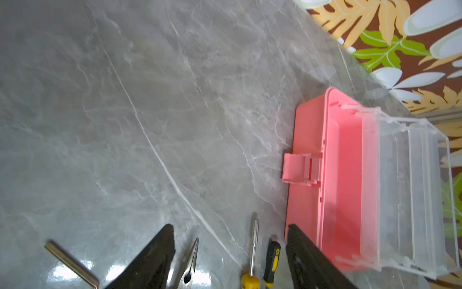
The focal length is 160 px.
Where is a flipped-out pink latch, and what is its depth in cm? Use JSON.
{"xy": [302, 166], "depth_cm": 27.4}
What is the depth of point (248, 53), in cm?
29.2
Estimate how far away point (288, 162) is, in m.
0.295
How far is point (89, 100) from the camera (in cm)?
18.6
